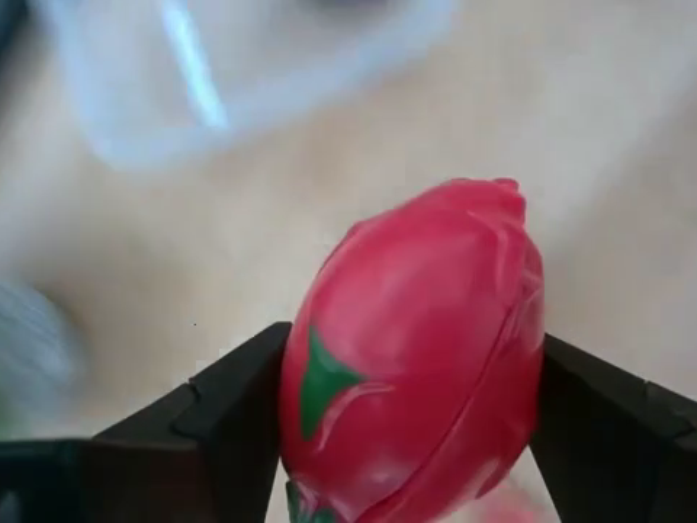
Is it the surface at (x=246, y=423) or the surface at (x=109, y=209) that's closer to the camera? The surface at (x=246, y=423).
In this image, which is closer: the surface at (x=638, y=433) or the surface at (x=327, y=243)? The surface at (x=638, y=433).
how far away is the surface at (x=402, y=250) from the camera in this shot 78 mm.
The surface at (x=381, y=317) and the surface at (x=392, y=109): how much farther off is the second one? 162 mm.
how far is it the surface at (x=392, y=109) to the surface at (x=638, y=433) 201 mm.
